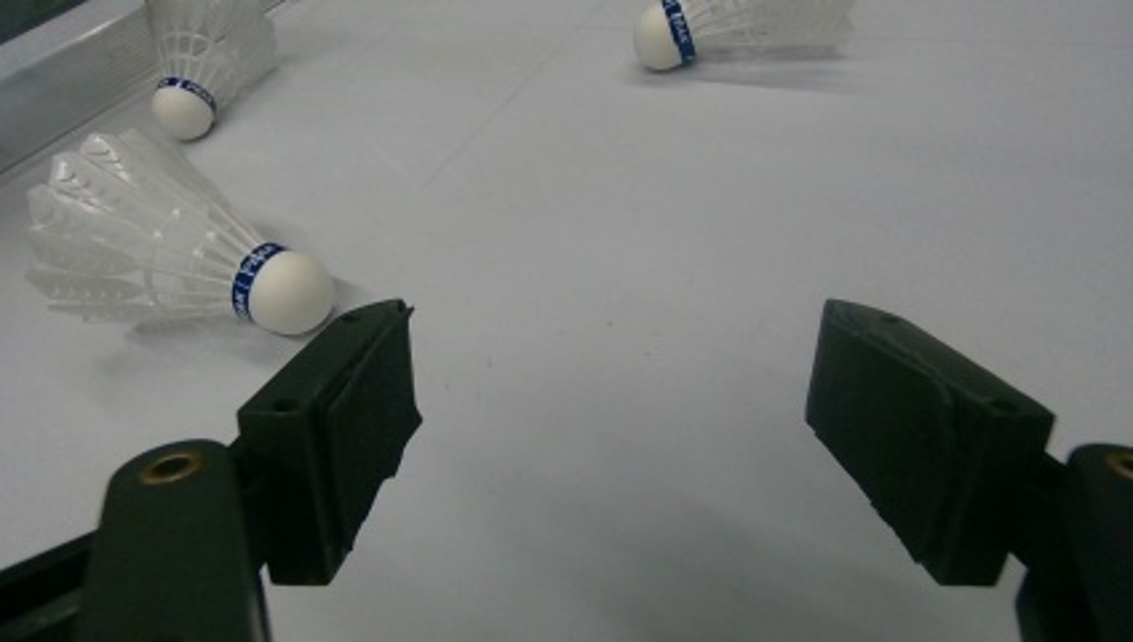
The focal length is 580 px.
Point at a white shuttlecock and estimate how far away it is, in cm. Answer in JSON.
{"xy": [150, 258], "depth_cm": 16.7}
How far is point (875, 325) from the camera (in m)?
0.085
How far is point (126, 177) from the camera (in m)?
0.170
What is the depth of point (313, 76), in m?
0.313
